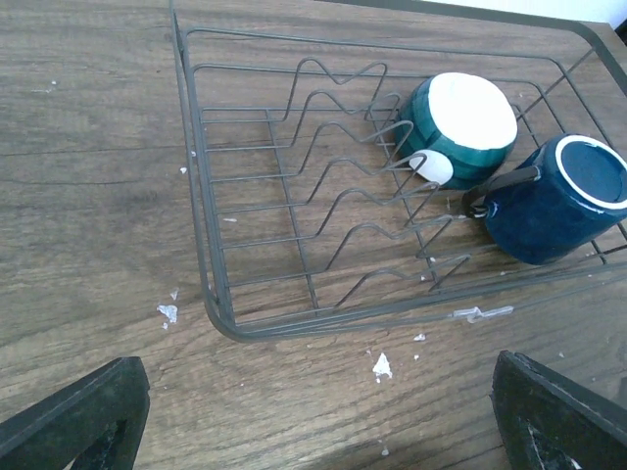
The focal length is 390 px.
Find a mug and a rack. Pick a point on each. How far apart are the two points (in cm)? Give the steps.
Mug: at (545, 208), depth ≈ 30.2 cm
Rack: at (323, 237), depth ≈ 33.1 cm
Gap across the image ≈ 17.7 cm
Depth gap = 33.1 - 30.2 = 2.9 cm
Distance = √(gap across the image² + depth gap²) = √(17.7² + 2.9²) = 17.9 cm
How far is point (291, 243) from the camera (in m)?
0.32
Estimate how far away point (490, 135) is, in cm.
33.5
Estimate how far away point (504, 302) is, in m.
0.35
